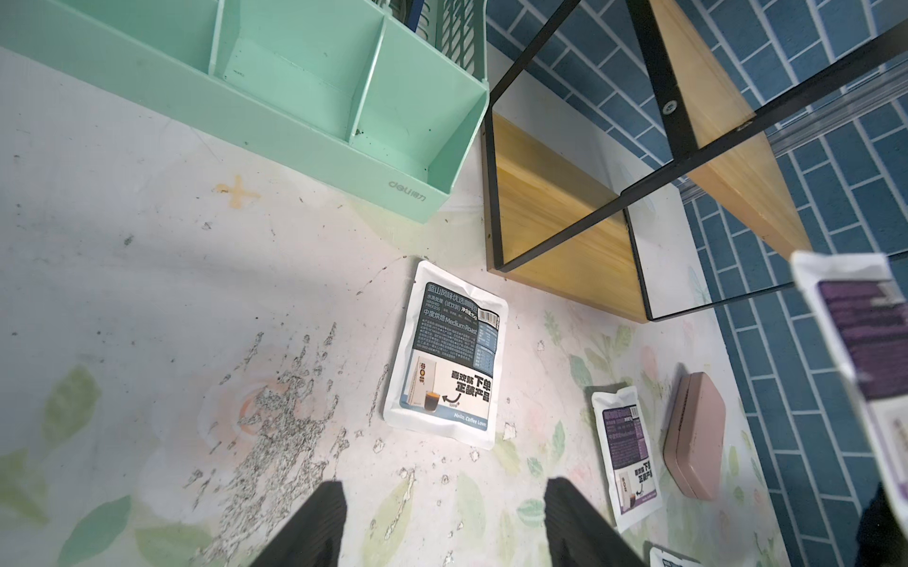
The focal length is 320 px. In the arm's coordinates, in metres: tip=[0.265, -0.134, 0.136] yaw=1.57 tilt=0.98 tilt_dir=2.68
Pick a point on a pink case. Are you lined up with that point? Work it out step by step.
Pink case: at (692, 451)
Going straight down, the gripper lands at: (328, 460)
Gap right in the picture ≈ 0.412 m
Gap up in the picture ≈ -0.004 m
Picture right, in the arm's axes = (cos(yaw), sin(yaw)) = (cos(1.57), sin(1.57)) = (0.001, 1.000)
Picture up, in the arm's axes = (-sin(yaw), cos(yaw)) = (-1.000, 0.001)
Move = gap right × picture right + gap up × picture up = 0.412 × (0.001, 1.000) + (-0.004) × (-1.000, 0.001) = (0.004, 0.412) m
Goal = tip + move = (0.265, -0.134) + (0.004, 0.412) = (0.269, 0.278) m
Length of the move = √(0.004² + 0.412²) = 0.412 m
Lined up (within 0.02 m)? 0.412 ≥ 0.02, so no
